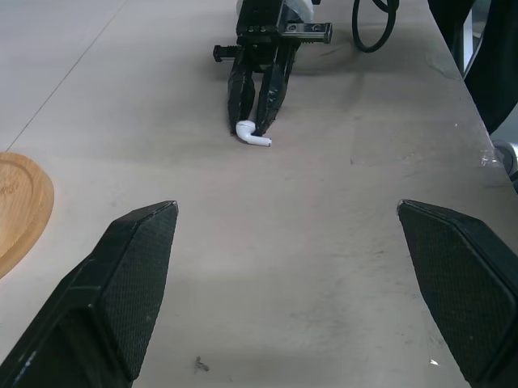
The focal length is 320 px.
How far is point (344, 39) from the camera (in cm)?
33.0
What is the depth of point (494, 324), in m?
0.060
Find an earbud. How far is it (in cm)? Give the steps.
Location: (245, 133)
Endpoints: (238, 122), (261, 145)
Size in pixels = sqrt((261 - 238)**2 + (145 - 122)**2) = 33 px
Real size ~ 2.6 cm
Distance from the camera = focal length * real size / size in pixels = 320 * 2.6 / 33 = 25.2 cm
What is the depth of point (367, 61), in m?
0.306
